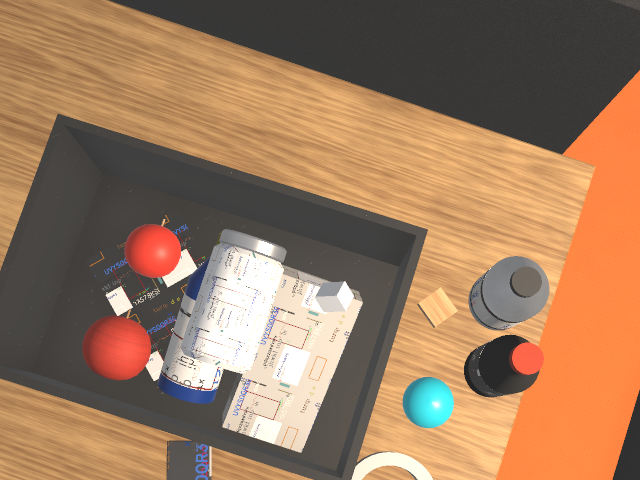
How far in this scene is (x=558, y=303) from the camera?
7.045ft

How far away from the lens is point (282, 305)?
1.223 metres

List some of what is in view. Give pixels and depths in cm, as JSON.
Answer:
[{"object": "block", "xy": [437, 307], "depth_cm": 131.6}]

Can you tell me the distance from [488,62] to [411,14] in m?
0.134

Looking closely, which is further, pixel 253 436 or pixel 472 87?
pixel 472 87

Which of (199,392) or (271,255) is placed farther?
(199,392)

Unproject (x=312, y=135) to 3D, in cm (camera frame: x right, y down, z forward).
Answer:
(-0.9, -12.3, 136.4)

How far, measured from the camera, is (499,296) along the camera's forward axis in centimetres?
119.2

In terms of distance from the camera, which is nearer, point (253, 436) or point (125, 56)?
point (253, 436)

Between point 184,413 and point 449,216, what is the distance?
1.243 feet

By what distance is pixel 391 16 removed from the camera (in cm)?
145.7

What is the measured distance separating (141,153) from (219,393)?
30.9 cm

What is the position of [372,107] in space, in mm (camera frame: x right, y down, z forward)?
(62, -156, 1370)

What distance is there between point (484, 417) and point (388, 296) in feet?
0.572

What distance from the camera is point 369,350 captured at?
4.333 ft

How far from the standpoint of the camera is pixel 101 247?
4.386ft

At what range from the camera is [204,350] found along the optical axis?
1.132 metres

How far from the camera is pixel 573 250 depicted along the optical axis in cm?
216.4
